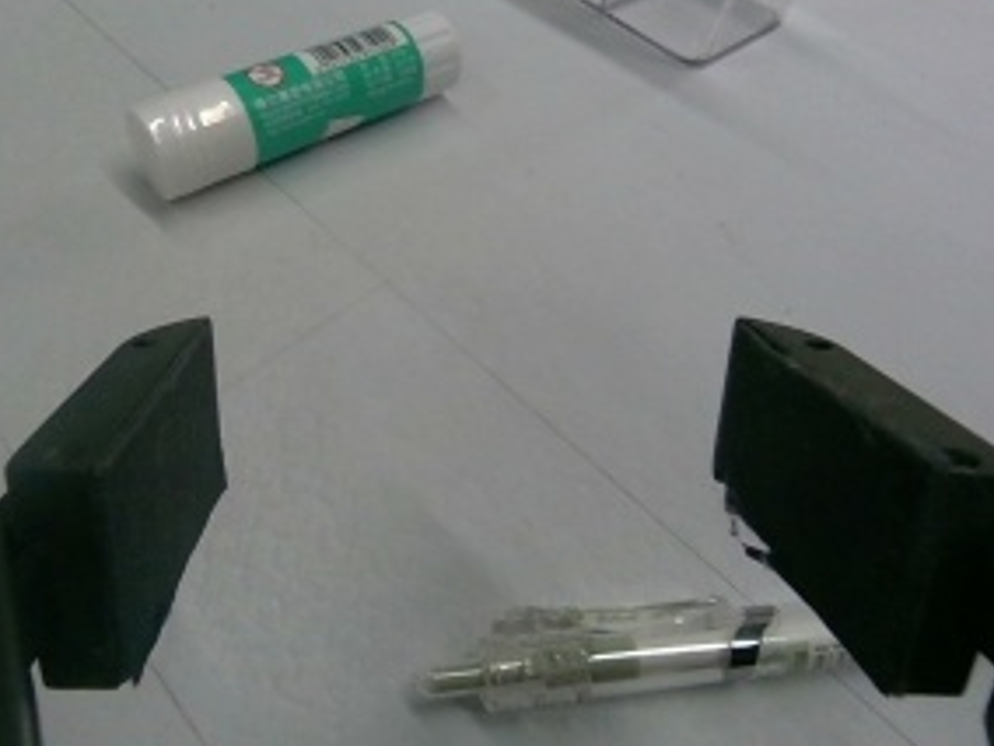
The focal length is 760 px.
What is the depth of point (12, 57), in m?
0.242
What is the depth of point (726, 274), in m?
0.201
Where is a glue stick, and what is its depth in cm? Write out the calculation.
Location: (208, 131)
Edge pixels: (282, 59), (314, 140)
Span in pixels = √((314 − 282)² + (140 − 59)²) = 87 px
Physical span ≈ 2.3 cm
Depth = focal length × physical span ÷ span in pixels = 760 × 2.3 ÷ 87 = 20.1 cm
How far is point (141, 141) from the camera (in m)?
0.194
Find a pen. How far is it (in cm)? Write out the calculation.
Location: (558, 656)
Edge pixels: (624, 609), (634, 692)
Span in pixels = √((634 − 624)² + (692 − 609)²) = 84 px
Physical span ≈ 1.4 cm
Depth = focal length × physical span ÷ span in pixels = 760 × 1.4 ÷ 84 = 12.7 cm
